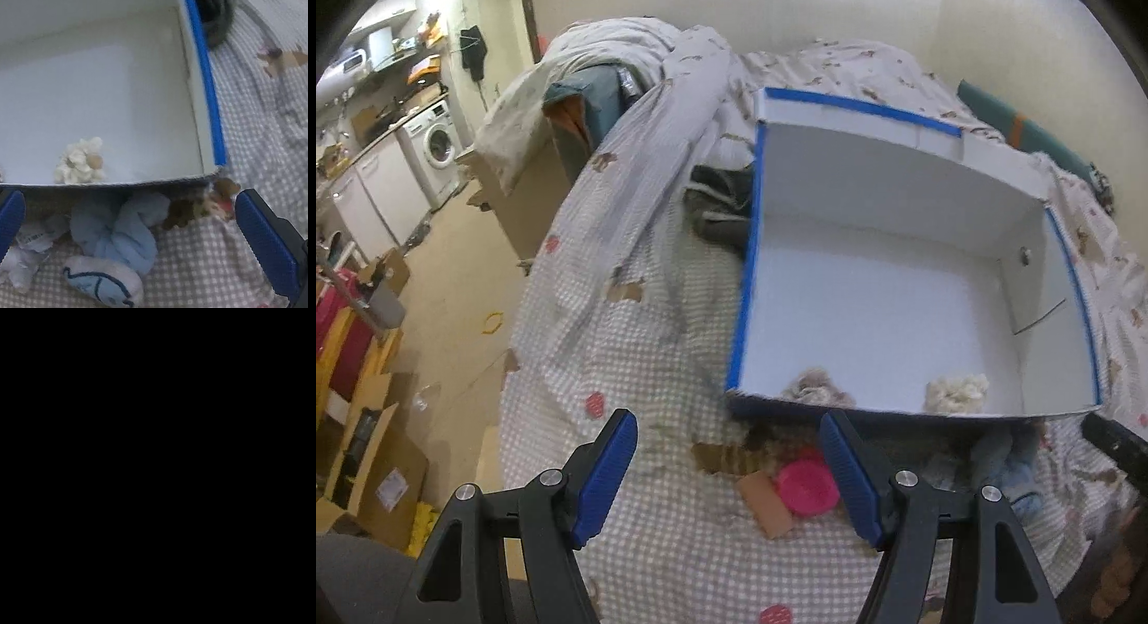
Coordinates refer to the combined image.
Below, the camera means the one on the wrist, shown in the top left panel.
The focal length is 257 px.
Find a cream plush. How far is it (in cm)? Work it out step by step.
Location: (82, 161)
Endpoints: (77, 141), (79, 183)
Size in the image = √((79 − 77)² + (183 − 141)²) = 42 px
Actual size ≈ 4.0 cm
Distance = focal length × actual size / size in the image = 257 × 4.0 / 42 = 24.5 cm
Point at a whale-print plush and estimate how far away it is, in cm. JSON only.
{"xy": [106, 282], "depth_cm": 14.7}
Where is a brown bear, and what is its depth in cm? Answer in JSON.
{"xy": [188, 211], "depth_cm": 21.0}
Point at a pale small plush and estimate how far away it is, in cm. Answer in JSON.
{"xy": [23, 263], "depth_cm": 18.8}
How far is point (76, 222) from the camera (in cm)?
19.4
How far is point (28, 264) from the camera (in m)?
0.19
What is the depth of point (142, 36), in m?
0.30
